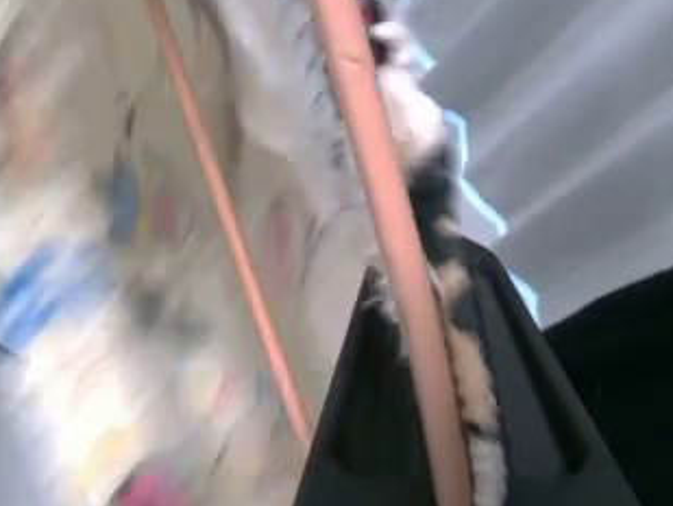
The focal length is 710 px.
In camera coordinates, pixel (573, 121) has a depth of 1.3 m.
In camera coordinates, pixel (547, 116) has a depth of 1.4 m.
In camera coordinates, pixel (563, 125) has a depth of 1.3 m.
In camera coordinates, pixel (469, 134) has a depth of 1.5 m.
